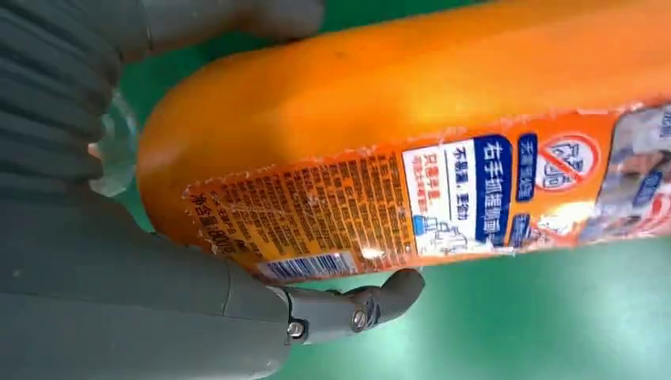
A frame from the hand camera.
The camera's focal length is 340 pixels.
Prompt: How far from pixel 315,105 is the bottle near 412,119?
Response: 1.1 inches.

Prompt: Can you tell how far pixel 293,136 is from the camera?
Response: 4.0 inches.

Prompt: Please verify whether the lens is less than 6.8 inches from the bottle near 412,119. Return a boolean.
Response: True

